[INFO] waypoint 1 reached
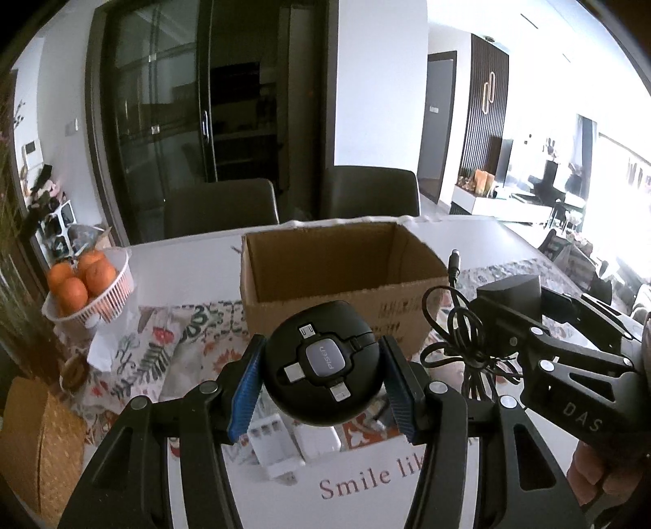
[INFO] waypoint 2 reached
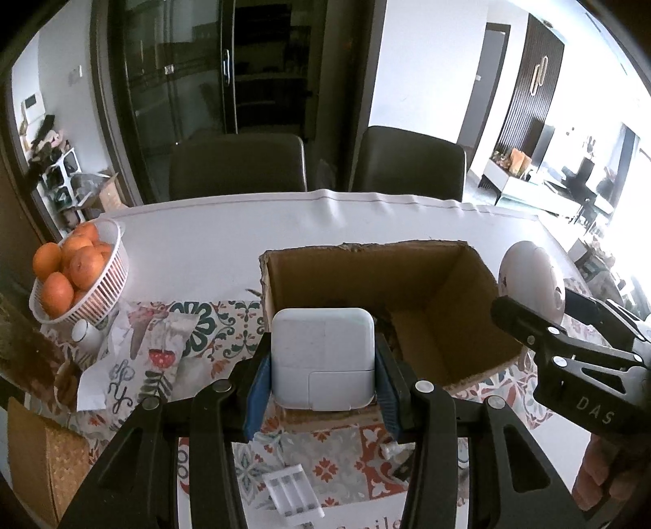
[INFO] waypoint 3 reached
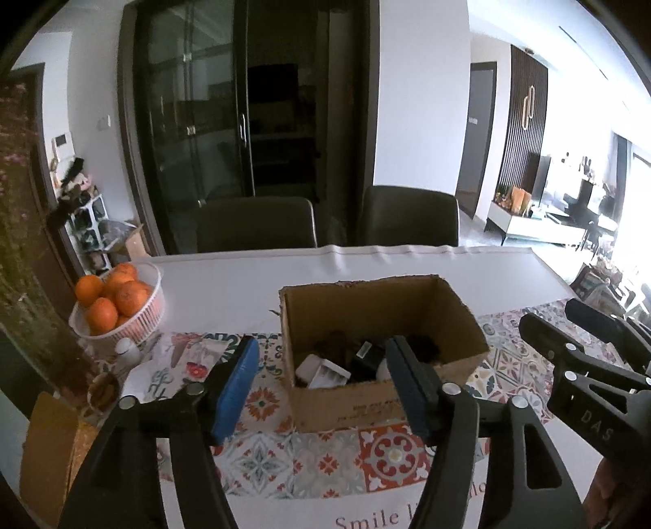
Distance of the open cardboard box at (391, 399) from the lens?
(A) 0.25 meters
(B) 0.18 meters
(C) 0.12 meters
A
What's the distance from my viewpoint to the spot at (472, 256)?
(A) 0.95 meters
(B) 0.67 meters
B
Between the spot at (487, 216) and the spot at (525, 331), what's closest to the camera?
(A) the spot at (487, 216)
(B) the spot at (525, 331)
B
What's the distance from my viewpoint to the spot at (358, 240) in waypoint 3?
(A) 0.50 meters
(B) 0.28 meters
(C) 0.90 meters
C
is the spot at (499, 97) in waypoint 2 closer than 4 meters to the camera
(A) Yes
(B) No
A
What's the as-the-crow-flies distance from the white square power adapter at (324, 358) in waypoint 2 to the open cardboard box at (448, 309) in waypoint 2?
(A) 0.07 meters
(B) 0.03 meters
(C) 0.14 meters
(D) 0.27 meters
D
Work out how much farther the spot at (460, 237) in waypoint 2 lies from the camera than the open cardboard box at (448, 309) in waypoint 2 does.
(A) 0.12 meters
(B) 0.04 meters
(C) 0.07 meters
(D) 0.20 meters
D
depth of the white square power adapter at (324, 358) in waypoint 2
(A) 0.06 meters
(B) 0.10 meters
B
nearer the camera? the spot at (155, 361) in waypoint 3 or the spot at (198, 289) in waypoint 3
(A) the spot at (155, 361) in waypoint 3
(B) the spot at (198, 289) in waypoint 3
A
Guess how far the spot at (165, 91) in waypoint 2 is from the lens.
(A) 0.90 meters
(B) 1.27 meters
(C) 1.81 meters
A
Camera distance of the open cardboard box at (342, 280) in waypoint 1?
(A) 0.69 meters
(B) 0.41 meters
B
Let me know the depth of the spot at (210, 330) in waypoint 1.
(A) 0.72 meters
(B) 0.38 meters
B
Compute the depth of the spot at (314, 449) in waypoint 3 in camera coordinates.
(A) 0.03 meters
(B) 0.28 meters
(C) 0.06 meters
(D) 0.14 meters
B
